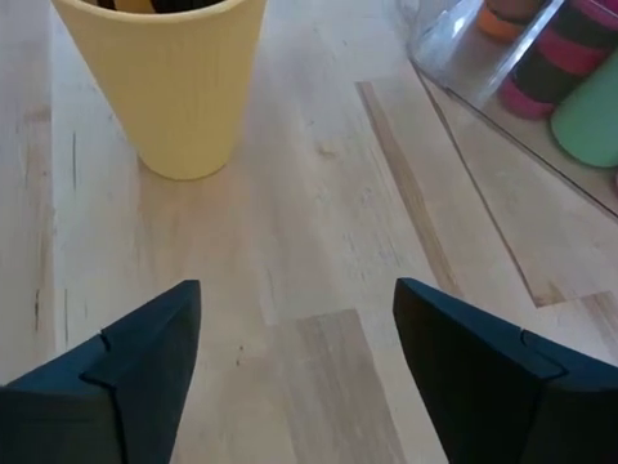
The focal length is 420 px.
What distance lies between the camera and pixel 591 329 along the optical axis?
8.45 inches

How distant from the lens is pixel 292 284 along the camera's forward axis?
0.656ft

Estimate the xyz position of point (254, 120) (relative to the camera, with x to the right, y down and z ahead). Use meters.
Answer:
(-0.032, -0.064, 0.238)

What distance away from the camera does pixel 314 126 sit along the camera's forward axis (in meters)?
0.243

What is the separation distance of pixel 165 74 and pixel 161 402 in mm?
109

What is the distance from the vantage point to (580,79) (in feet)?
0.767

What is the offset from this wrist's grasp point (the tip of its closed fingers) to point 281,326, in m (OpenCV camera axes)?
(-0.013, 0.025, 0.080)

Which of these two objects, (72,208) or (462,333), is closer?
(462,333)

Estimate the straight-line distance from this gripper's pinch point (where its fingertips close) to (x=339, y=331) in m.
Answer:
0.089

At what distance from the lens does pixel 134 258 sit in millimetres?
192

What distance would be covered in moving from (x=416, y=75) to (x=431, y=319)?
222mm

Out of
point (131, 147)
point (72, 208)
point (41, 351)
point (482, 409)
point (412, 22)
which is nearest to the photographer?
point (482, 409)

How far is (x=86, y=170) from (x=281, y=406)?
15.1 cm

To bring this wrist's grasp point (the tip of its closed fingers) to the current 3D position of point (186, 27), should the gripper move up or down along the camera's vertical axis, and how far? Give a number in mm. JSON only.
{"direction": "up", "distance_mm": 79}

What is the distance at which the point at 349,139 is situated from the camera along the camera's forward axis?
243 millimetres

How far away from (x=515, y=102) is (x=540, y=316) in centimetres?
12.8

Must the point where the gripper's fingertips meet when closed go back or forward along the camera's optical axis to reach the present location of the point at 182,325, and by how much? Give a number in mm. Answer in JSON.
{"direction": "back", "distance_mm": 27}

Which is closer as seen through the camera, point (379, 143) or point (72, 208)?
point (72, 208)

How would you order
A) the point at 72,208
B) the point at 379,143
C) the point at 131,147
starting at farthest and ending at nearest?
the point at 379,143 → the point at 131,147 → the point at 72,208

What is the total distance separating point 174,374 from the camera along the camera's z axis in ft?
0.260

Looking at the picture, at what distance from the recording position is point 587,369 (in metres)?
0.068

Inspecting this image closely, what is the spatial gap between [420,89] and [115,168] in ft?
0.617

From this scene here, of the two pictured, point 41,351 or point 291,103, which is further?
point 291,103

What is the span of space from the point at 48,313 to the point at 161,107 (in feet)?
0.341

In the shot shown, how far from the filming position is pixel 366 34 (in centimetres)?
28.4

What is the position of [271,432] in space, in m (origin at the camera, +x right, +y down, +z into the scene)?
(-0.016, 0.082, 0.170)

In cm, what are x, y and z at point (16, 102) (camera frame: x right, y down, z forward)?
(-16.4, -7.3, 21.8)
